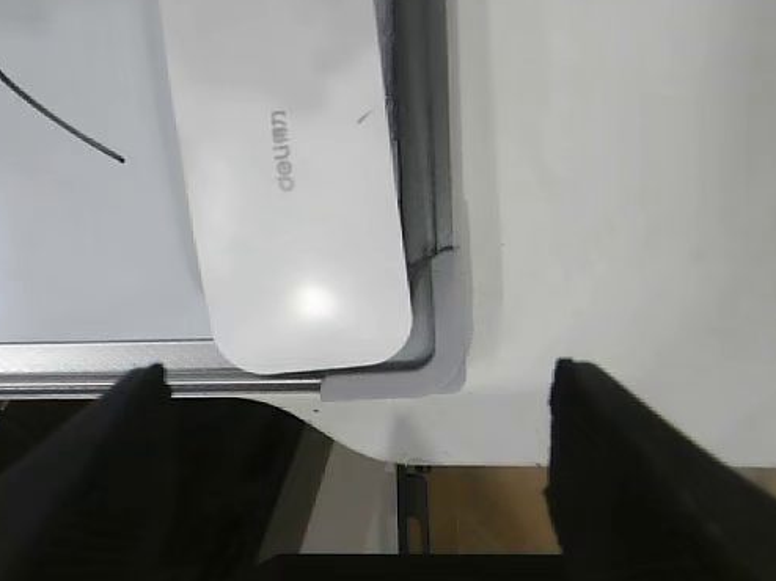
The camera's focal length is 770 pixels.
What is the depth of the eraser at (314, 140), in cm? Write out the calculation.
Physical size ≈ 5.9 cm
Opposite edges: (181, 157), (390, 132)
Size in pixels = √((390 - 181)² + (157 - 132)²) = 210 px
Depth = focal length × physical size / size in pixels = 770 × 5.9 / 210 = 21.6 cm
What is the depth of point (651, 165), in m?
0.24
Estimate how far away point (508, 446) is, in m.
0.26
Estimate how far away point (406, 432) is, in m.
0.26
